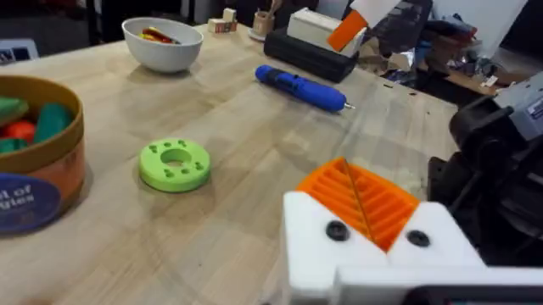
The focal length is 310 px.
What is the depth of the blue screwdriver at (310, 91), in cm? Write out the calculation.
Physical size ≈ 22.4 cm
Edges: (257, 69), (351, 108)
Apparent size = sqrt((351 - 257)^2 + (108 - 69)^2) = 102 px
Depth = focal length * physical size / apparent size = 310 * 22.4 / 102 = 68.1 cm
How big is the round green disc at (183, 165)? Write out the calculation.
Physical size ≈ 8.3 cm
Edges: (139, 165), (209, 165)
Apparent size = 209 - 139 = 70 px
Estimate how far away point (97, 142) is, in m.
0.413
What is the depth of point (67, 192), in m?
0.301
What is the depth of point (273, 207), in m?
0.388
